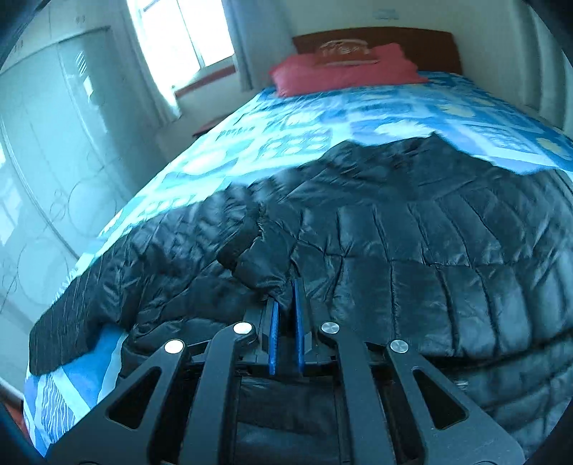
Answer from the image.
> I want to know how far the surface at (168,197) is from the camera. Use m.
0.417m
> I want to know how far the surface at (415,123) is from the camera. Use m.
0.384m
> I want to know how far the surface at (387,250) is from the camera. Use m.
0.160m
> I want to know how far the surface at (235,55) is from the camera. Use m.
1.121m
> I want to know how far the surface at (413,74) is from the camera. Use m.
0.772m
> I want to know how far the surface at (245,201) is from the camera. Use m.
0.261m
